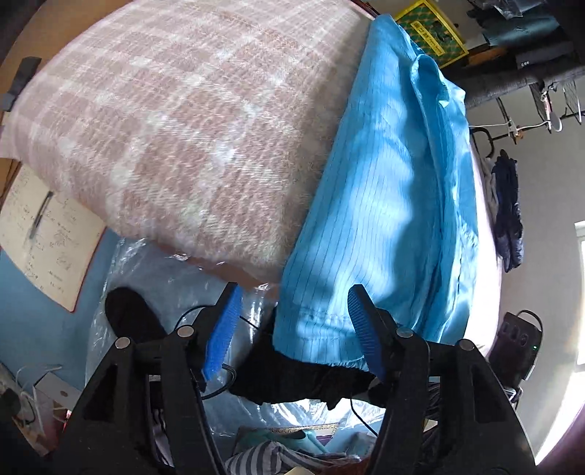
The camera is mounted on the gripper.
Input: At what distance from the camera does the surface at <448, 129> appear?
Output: Approximately 23.3 cm
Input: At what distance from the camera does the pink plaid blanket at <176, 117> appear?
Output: Approximately 12.2 cm
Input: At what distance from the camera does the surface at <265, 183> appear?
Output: Approximately 14.3 cm
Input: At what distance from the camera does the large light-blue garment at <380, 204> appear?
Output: Approximately 16.2 cm
